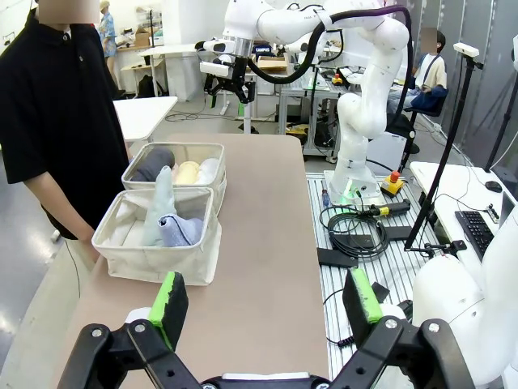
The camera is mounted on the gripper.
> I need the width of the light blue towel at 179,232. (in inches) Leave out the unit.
2.3
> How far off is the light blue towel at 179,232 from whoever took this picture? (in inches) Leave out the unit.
23.2
